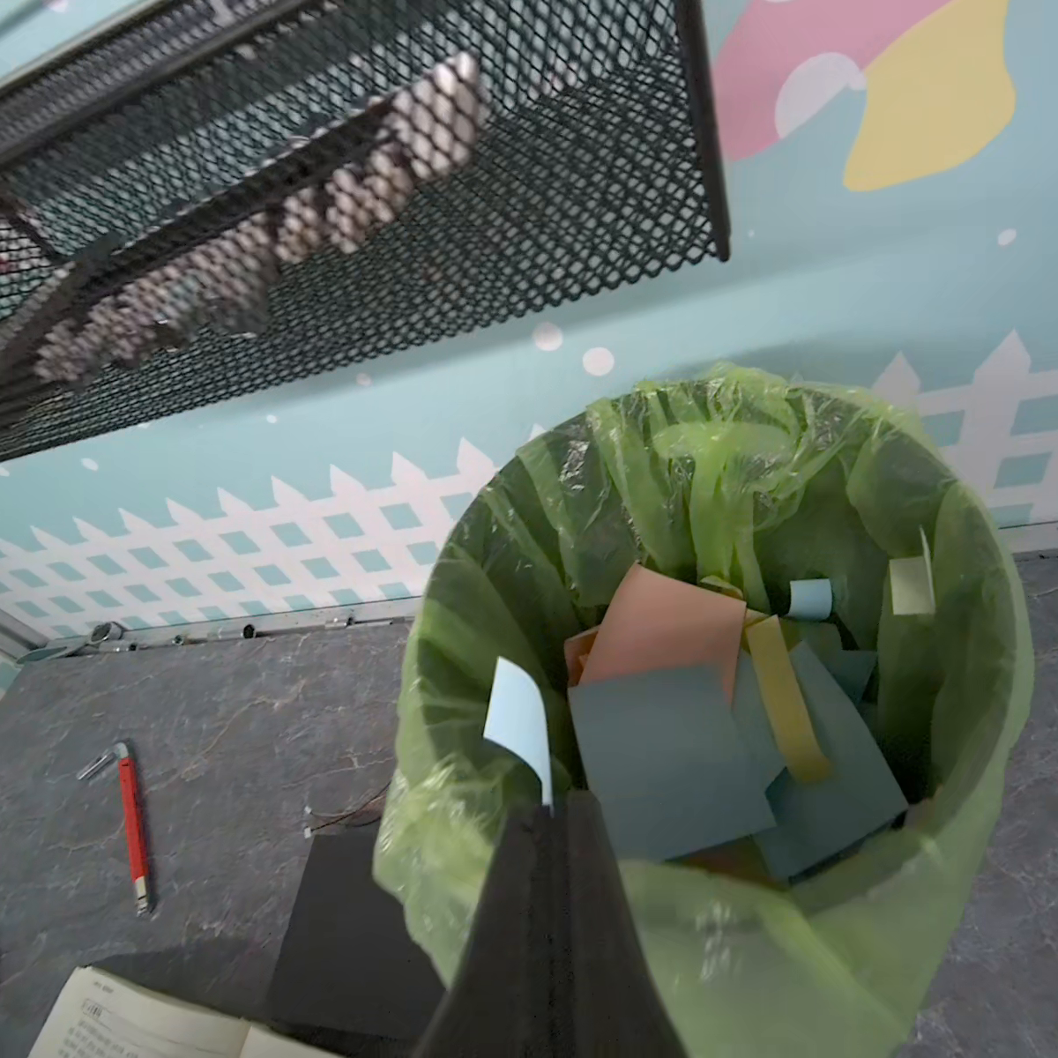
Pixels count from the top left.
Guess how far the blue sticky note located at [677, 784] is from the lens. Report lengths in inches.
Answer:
Roughly 10.2in.
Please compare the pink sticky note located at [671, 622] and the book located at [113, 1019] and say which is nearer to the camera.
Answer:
That's the pink sticky note.
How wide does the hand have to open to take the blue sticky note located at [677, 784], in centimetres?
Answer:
Looks like 7.1cm.
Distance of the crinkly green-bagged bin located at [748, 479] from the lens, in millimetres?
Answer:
It's 275mm away.
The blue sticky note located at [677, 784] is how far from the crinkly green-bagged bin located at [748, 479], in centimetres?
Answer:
Just about 13.2cm.
